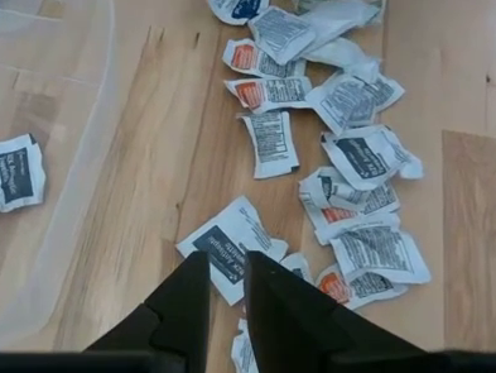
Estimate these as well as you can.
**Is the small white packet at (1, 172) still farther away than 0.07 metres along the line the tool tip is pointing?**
Yep.

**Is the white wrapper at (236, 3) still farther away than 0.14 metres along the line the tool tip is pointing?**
Yep.

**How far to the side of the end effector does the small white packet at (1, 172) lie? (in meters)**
0.13 metres left.

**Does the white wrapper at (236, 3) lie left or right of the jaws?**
Right.

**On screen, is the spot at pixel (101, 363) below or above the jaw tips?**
Below.

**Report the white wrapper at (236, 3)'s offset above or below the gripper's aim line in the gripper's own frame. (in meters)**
0.09 metres up.

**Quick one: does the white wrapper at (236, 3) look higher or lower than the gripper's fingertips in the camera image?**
Higher.

